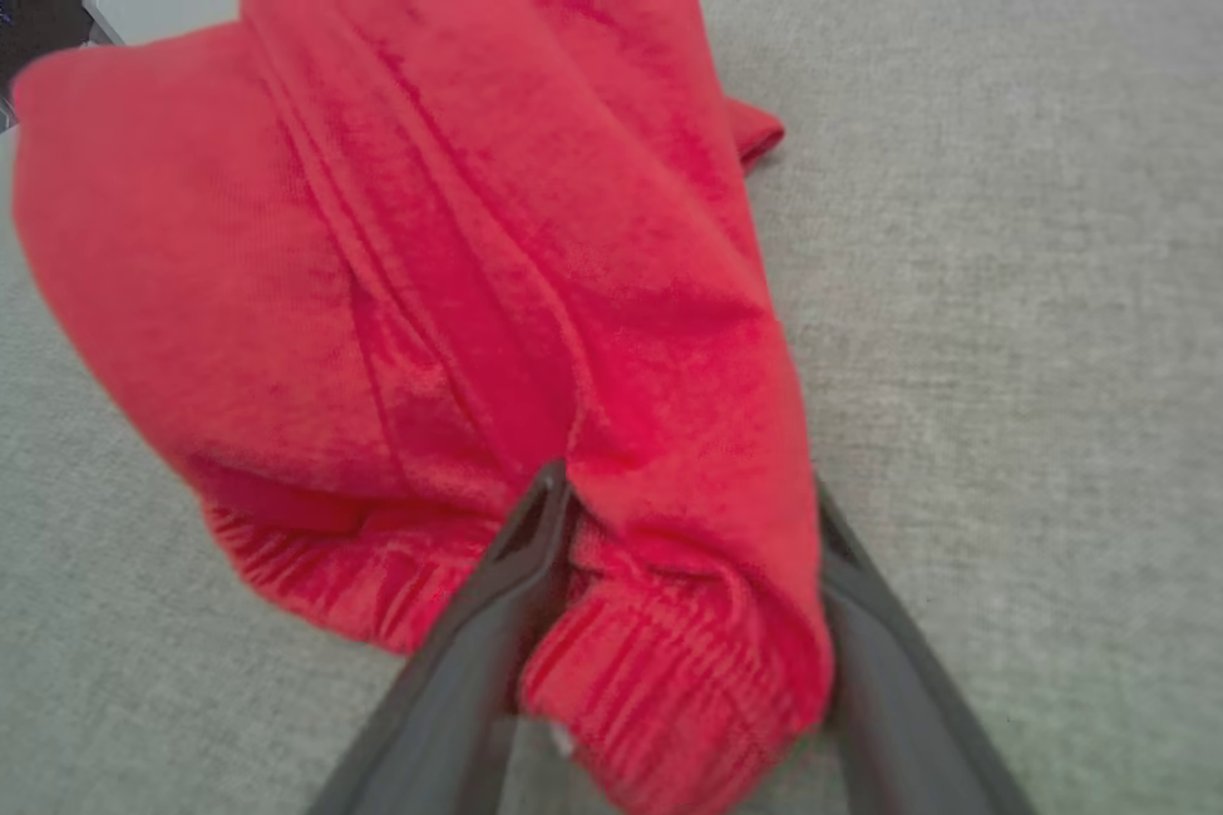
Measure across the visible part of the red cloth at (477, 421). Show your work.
Actual size ≈ 9.5 cm
Endpoints: (159, 452), (798, 390)
Apparent size = sqrt((798 - 159)^2 + (452 - 390)^2) = 642 px
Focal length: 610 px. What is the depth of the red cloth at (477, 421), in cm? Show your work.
Depth = focal length * actual size / apparent size = 610 * 9.5 / 642 = 9.0 cm
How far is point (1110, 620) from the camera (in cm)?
7.6
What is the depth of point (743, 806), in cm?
7.4
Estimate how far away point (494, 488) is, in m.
0.097
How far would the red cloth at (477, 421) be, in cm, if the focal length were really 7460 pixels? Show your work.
Depth = focal length * actual size / apparent size = 7460 * 9.5 / 642 = 110.4 cm
